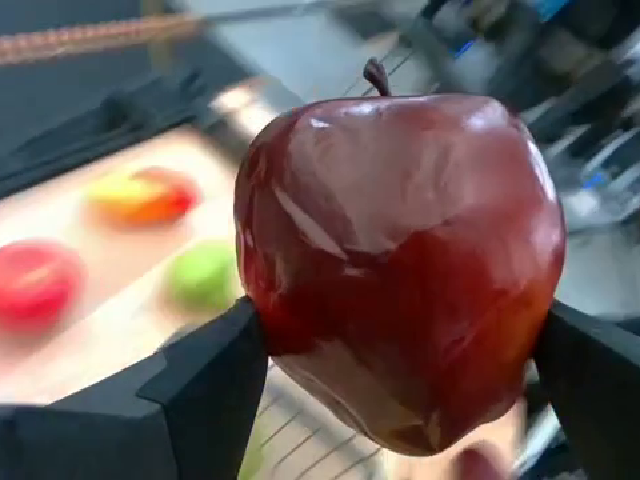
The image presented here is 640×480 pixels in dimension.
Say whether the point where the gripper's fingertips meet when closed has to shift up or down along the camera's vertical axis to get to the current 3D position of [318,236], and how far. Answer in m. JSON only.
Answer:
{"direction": "up", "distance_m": 0.021}

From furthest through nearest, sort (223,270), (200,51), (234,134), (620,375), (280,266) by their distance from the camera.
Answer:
(200,51) > (234,134) > (223,270) > (280,266) > (620,375)

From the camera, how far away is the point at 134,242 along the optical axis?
0.54 metres

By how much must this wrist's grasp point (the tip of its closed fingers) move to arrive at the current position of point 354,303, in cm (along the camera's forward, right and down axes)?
(-2.6, -1.4, -0.8)

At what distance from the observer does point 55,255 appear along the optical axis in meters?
0.41

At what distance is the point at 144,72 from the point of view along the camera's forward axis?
2036 millimetres

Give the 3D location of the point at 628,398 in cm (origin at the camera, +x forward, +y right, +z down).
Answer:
(6.6, 5.1, 2.6)

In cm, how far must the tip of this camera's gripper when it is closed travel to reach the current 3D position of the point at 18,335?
43.7

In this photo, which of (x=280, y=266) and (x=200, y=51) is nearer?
(x=280, y=266)

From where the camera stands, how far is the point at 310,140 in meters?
0.09

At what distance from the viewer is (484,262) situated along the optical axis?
77 millimetres

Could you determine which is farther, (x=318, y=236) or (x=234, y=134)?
(x=234, y=134)

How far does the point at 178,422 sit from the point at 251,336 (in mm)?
28

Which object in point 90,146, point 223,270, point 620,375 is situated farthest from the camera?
point 90,146

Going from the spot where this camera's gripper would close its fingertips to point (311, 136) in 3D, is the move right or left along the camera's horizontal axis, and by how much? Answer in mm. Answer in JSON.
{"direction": "left", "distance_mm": 22}

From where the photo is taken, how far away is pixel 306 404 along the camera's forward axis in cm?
51.1

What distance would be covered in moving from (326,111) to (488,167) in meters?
0.04

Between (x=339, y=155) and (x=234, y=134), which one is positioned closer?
(x=339, y=155)

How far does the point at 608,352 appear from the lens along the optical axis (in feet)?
0.23

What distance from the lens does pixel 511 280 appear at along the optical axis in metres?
0.08

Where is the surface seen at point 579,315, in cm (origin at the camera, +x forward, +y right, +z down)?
(8.6, 5.5, 1.6)

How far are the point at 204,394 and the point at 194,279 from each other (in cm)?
42.8

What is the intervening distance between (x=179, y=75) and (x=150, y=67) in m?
0.99

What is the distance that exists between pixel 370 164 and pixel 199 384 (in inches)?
1.92

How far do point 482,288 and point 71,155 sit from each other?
59.2cm

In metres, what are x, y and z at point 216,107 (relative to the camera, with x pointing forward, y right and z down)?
(0.744, -0.171, -0.223)

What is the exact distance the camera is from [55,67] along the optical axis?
5.860 feet
